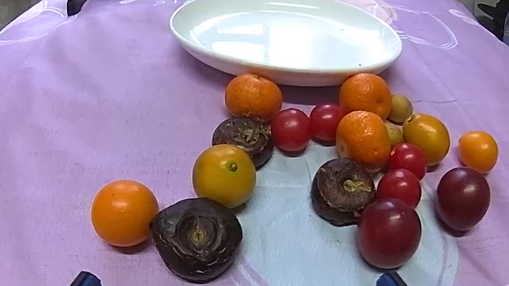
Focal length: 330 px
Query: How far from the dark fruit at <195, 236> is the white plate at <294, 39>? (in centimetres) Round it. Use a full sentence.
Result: The straight-line distance between the white plate at <294, 39> and the dark fruit at <195, 236> is 28 cm.
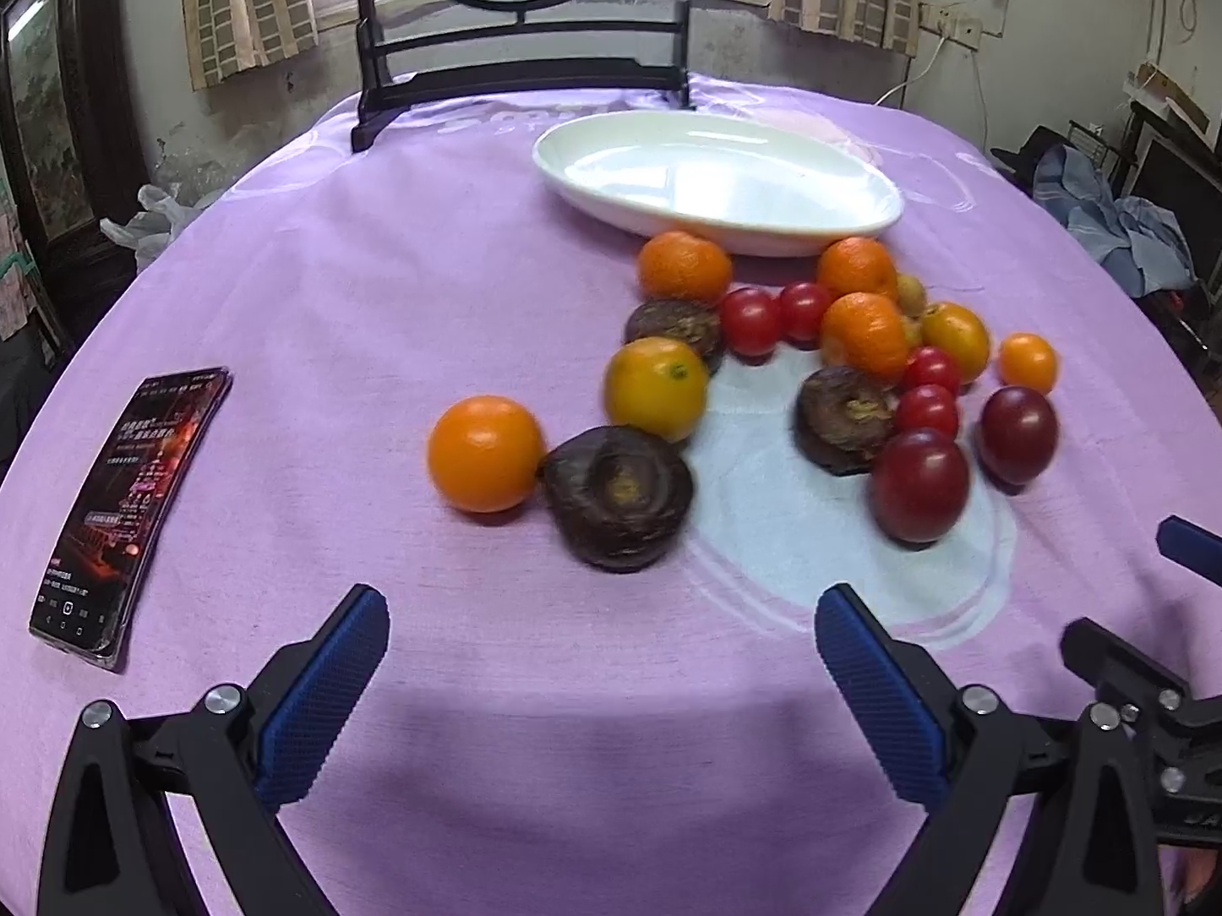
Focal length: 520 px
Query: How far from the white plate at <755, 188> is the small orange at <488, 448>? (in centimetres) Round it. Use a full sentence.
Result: The straight-line distance between the small orange at <488, 448> and the white plate at <755, 188> is 30 cm.
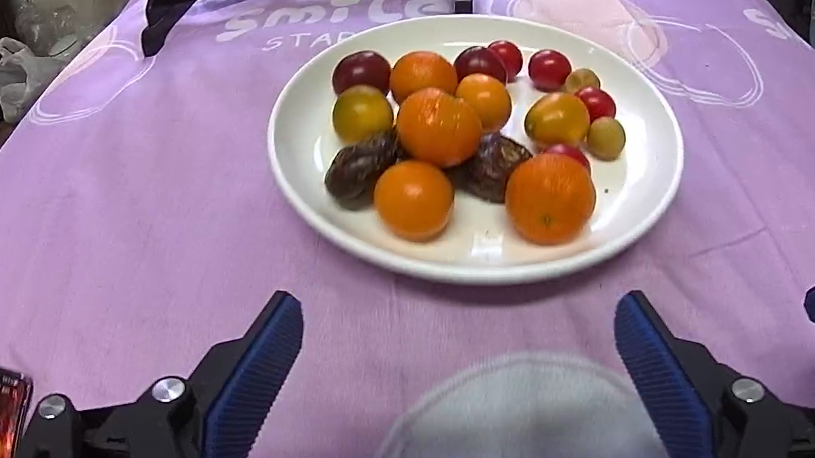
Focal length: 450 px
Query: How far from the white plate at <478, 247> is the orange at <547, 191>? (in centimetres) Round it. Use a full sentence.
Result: The straight-line distance between the orange at <547, 191> and the white plate at <478, 247> is 5 cm.
